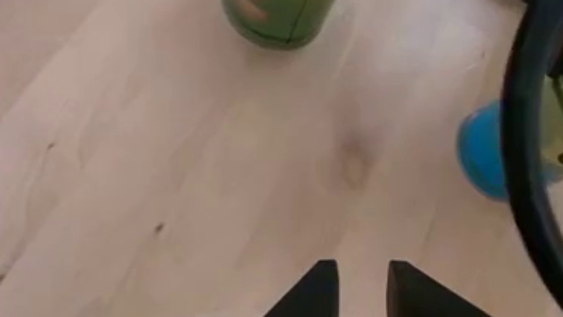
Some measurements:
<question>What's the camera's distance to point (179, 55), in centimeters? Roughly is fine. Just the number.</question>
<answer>29</answer>
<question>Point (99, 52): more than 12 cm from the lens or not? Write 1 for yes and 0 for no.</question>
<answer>1</answer>
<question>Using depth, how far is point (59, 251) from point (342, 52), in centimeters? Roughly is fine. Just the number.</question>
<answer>20</answer>
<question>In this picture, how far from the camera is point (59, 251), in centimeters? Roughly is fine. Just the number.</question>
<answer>24</answer>
